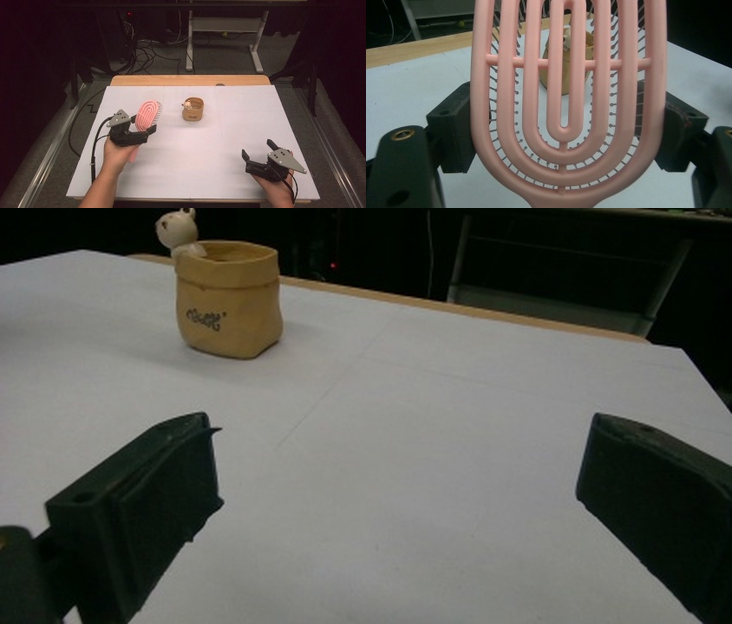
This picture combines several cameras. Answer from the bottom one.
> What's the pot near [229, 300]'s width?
Approximately 3.1 in.
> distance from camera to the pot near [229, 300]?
Approximately 10.9 in.
